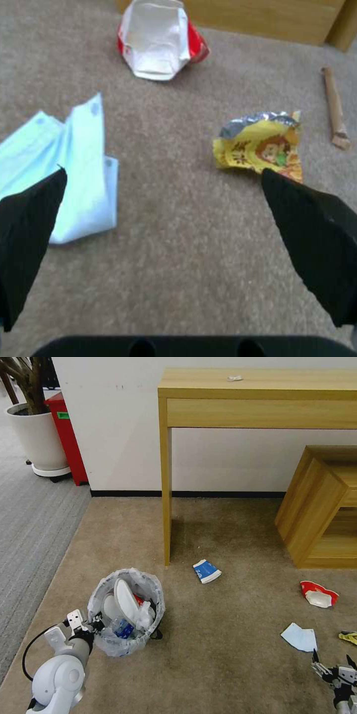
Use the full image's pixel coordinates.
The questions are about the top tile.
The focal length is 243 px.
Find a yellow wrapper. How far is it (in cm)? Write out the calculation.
Pixel: (261, 145)
Opposite edges: (212, 149), (298, 147)
Size in the image = sqrt((298 - 212)**2 + (149 - 147)**2) = 86 px
Real size ~ 9.3 cm
Depth = focal length * real size / size in the image = 243 * 9.3 / 86 = 26.3 cm
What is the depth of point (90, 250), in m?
0.21
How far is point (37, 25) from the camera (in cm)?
42.9
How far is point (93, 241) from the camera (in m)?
0.21
